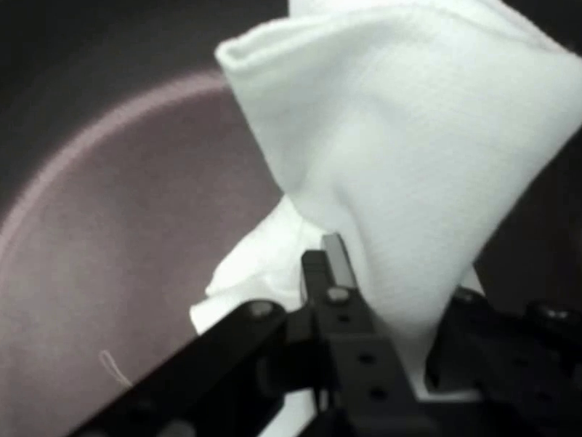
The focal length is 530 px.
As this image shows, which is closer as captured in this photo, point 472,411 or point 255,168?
point 472,411

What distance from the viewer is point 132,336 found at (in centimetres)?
20.9

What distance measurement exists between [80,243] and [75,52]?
0.076 m

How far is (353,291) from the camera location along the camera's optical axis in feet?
0.413

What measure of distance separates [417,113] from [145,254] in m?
0.127

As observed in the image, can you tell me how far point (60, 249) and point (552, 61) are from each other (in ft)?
0.611

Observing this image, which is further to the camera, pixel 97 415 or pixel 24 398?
pixel 24 398

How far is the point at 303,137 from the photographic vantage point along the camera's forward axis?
6.01 inches

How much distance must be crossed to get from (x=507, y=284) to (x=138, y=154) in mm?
150

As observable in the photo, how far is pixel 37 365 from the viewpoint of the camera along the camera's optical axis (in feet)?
0.692

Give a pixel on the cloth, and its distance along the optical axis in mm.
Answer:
[420,124], 131 mm

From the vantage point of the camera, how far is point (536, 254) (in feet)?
0.631

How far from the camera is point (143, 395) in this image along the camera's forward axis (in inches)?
3.66

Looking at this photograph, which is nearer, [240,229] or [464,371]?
[464,371]

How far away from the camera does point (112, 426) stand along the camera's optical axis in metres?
0.086

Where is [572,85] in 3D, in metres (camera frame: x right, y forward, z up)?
(0.064, 0.124, 0.030)

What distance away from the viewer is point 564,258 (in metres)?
0.189

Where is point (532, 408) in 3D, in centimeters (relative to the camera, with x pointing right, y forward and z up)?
(3.8, 8.6, -3.0)
